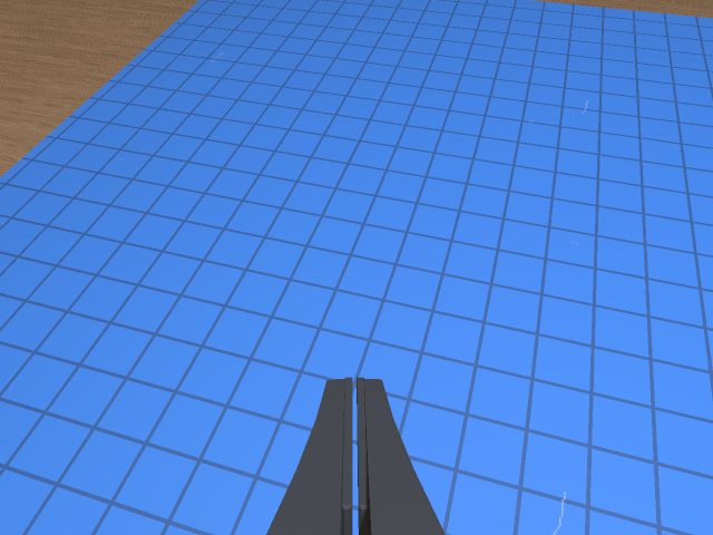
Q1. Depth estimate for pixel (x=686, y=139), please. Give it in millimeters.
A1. About 456 mm from the camera.

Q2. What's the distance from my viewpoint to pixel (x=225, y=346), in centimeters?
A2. 33.4 cm.

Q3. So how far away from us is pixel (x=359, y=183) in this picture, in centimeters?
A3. 43.0 cm.

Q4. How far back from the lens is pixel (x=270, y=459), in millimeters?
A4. 286 mm or so.

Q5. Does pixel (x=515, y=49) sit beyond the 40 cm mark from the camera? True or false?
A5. True

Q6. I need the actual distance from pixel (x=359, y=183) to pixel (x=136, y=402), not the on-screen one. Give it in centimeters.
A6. It comes to 22.2 cm.

